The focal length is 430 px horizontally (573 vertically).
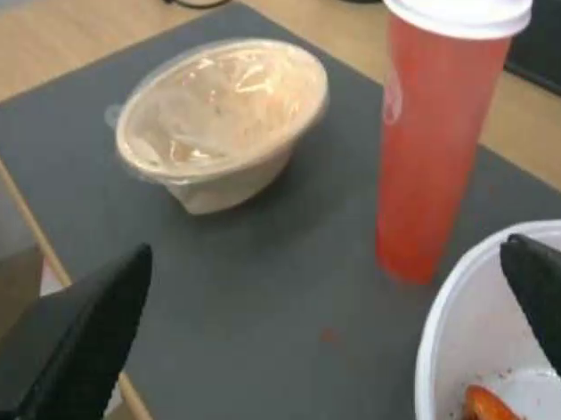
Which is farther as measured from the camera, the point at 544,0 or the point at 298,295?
the point at 544,0

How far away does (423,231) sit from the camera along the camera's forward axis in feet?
1.10

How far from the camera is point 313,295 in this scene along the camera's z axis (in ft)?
1.21

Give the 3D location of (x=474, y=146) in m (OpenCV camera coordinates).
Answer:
(0.134, -0.033, 0.297)

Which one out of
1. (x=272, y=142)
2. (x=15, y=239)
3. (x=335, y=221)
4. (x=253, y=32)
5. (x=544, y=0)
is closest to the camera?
(x=272, y=142)

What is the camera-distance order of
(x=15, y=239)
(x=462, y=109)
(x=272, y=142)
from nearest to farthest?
1. (x=462, y=109)
2. (x=272, y=142)
3. (x=15, y=239)

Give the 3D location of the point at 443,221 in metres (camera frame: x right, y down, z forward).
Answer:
(0.125, 0.007, 0.331)

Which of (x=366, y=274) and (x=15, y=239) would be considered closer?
(x=366, y=274)

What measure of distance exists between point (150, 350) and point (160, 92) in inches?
7.49

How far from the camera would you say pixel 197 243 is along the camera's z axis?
1.332 feet

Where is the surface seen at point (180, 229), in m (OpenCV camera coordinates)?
(-0.096, 0.014, 0.417)

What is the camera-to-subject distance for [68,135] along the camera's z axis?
503mm

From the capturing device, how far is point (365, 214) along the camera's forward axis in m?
0.43

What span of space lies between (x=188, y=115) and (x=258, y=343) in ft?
0.61

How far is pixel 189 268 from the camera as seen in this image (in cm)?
38.9

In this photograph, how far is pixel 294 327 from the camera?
0.35 meters

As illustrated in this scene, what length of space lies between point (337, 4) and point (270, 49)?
0.32m

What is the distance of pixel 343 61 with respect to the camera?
615mm

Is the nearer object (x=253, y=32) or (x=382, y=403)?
(x=382, y=403)

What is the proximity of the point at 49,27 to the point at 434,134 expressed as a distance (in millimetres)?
644

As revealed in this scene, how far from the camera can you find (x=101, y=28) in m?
0.68

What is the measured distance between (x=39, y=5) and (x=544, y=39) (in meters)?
0.78

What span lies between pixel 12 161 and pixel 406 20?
0.43 meters
